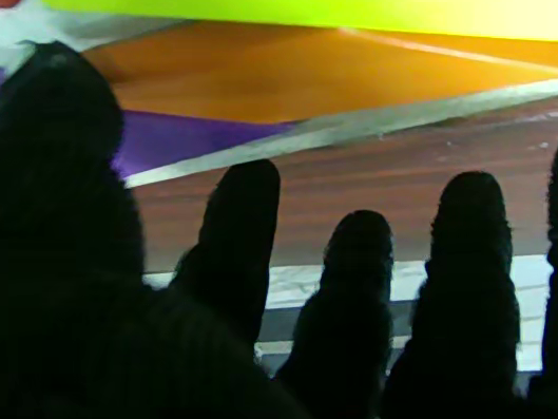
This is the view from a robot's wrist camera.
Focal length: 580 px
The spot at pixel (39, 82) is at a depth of 9.0 cm.
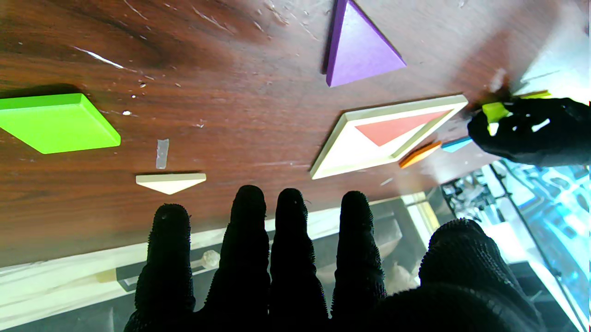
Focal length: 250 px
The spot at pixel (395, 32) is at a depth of 17.7 cm.
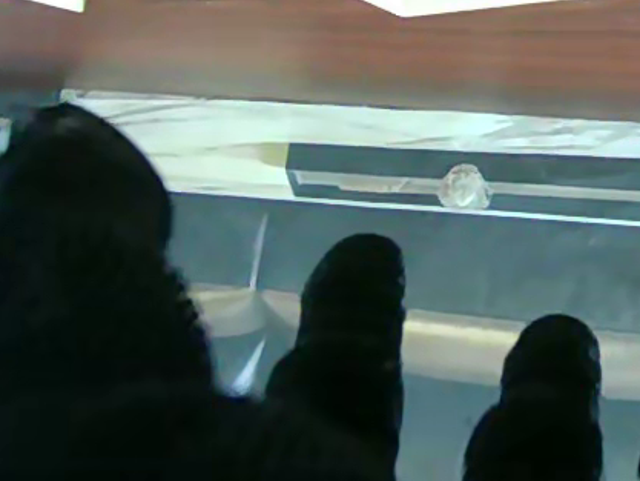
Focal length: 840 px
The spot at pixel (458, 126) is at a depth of 63.1 cm.
